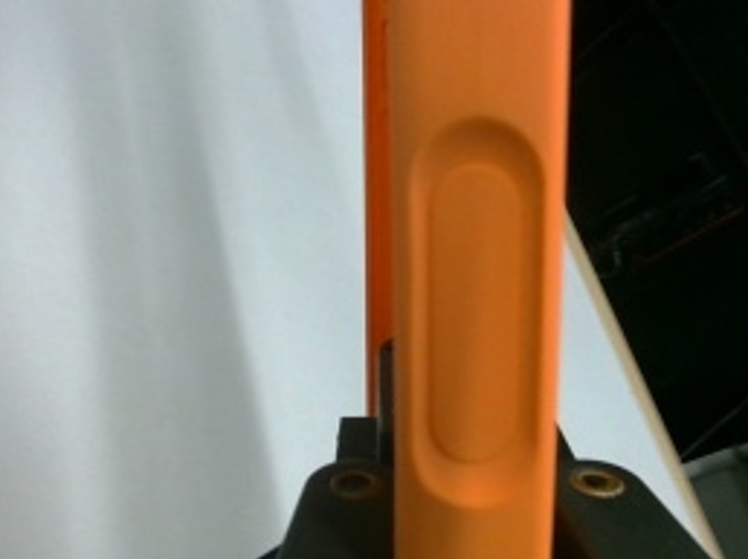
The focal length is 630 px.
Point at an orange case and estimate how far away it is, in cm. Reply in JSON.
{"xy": [476, 50], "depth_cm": 4.3}
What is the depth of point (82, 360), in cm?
16.7
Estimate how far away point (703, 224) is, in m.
1.917
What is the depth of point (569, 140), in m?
1.604
